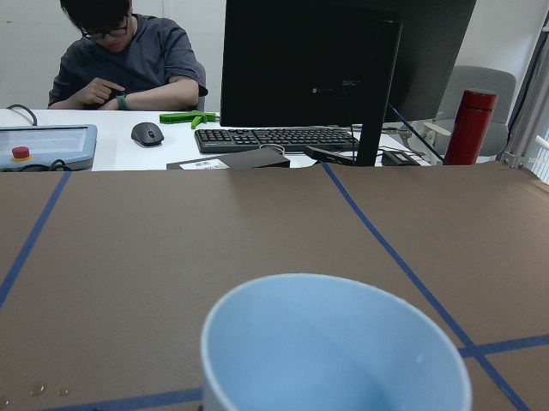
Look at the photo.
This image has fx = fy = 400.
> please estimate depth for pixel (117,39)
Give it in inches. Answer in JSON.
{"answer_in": 48.8}
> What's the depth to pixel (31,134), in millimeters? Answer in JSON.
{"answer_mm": 889}
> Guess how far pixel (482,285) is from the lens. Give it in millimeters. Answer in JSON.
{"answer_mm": 424}
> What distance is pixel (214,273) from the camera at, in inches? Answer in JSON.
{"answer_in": 15.9}
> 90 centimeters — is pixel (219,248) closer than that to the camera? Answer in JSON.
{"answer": true}
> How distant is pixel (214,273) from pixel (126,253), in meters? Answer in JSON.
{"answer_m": 0.099}
